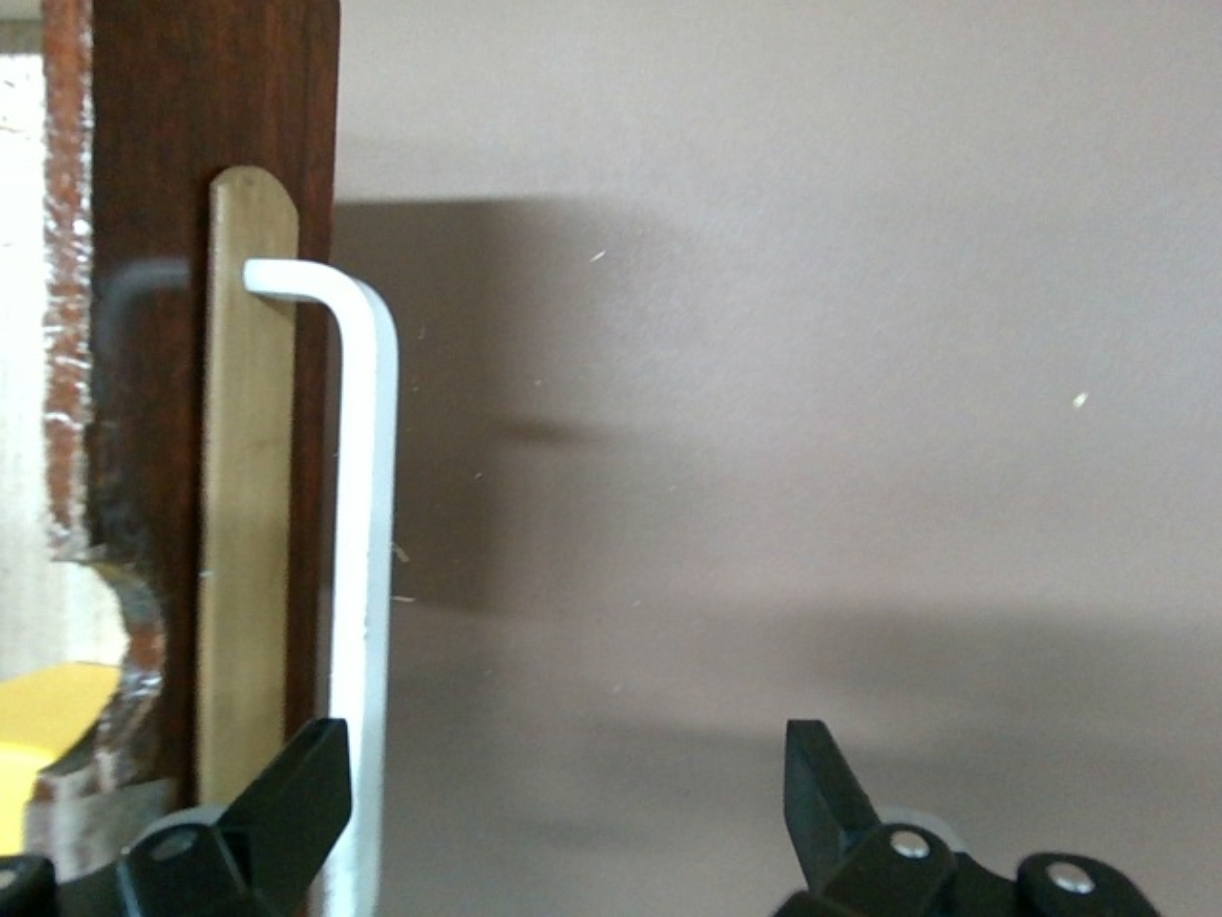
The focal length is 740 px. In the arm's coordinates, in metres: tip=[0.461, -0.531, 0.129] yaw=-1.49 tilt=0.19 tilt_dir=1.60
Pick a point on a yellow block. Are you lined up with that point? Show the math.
Yellow block: at (48, 734)
Where the gripper would land: (657, 593)
Error right in the picture ~ -0.116 m
Error up in the picture ~ 0.004 m
Picture right, in the arm's axes = (cos(yaw), sin(yaw)) = (cos(-1.49), sin(-1.49)) = (0.081, -0.997)
Picture up, in the arm's axes = (-sin(yaw), cos(yaw)) = (0.997, 0.081)
Move = error right * picture right + error up * picture up = -0.116 * (0.081, -0.997) + 0.004 * (0.997, 0.081) = (-0.005, 0.116) m
Target = tip + move = (0.461, -0.531) + (-0.005, 0.116) = (0.456, -0.415) m
Length of the move = sqrt((-0.005)**2 + 0.116**2) = 0.116 m
Lined up (within 0.02 m)? 0.116 >= 0.02, so no
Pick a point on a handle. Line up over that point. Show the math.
Handle: at (365, 575)
Where the gripper would land: (657, 593)
Error right in the picture ~ -0.040 m
Error up in the picture ~ 0.041 m
Picture right, in the arm's axes = (cos(yaw), sin(yaw)) = (cos(-1.49), sin(-1.49)) = (0.081, -0.997)
Picture up, in the arm's axes = (-sin(yaw), cos(yaw)) = (0.997, 0.081)
Move = error right * picture right + error up * picture up = -0.040 * (0.081, -0.997) + 0.041 * (0.997, 0.081) = (0.038, 0.043) m
Target = tip + move = (0.461, -0.531) + (0.038, 0.043) = (0.499, -0.488) m
Length of the move = sqrt(0.038**2 + 0.043**2) = 0.057 m
Lined up already (within 0.02 m)? 0.057 >= 0.02, so no
